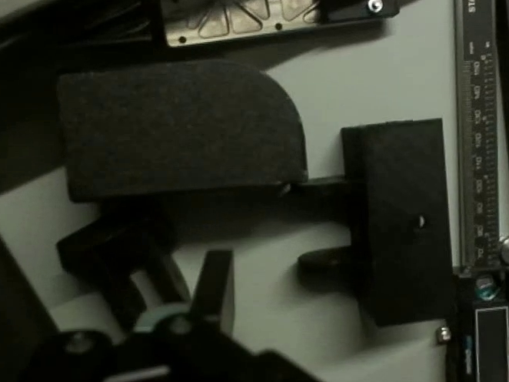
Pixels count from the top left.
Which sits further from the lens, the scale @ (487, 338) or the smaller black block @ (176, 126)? The scale.
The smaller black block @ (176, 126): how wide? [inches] Roughly 1.7 in.
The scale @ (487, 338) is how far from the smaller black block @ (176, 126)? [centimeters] Roughly 16.3 cm.
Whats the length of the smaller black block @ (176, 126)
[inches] Roughly 3.2 in.
